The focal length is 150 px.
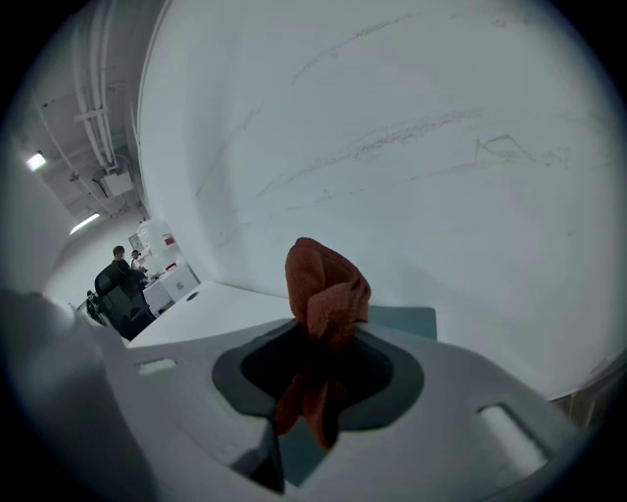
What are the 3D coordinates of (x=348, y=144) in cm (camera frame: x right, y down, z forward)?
(3.4, -10.1, 12.4)

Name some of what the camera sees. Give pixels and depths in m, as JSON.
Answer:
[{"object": "bunched red-brown cloth", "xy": [322, 289], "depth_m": 0.108}]

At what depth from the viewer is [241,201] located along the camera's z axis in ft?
0.819

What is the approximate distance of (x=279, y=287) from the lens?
0.312 meters

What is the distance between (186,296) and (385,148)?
2.860ft

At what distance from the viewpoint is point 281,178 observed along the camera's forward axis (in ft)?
0.600

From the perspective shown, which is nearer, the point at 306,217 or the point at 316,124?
the point at 316,124

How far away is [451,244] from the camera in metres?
0.114

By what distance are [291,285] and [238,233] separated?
25.5 cm

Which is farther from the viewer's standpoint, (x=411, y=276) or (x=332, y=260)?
(x=411, y=276)

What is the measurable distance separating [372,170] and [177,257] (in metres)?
1.640

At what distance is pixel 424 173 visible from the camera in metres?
0.102

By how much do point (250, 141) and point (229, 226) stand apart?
0.203 metres

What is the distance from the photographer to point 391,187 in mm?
124

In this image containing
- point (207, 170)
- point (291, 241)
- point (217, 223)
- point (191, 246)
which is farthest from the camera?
point (191, 246)

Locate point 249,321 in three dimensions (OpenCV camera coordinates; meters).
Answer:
(-0.138, 0.156, 0.286)

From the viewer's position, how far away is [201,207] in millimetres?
368

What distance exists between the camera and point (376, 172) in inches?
4.88
